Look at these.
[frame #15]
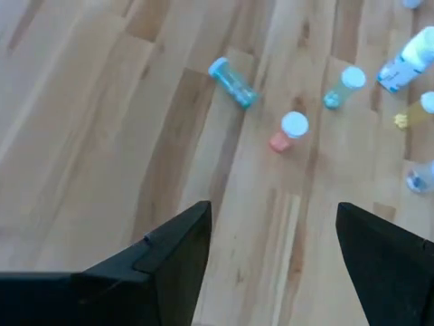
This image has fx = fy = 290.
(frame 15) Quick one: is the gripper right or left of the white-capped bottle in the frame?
left
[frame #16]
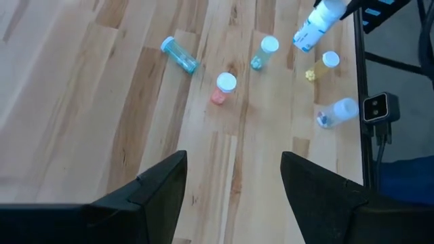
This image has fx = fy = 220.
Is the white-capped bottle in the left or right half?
right
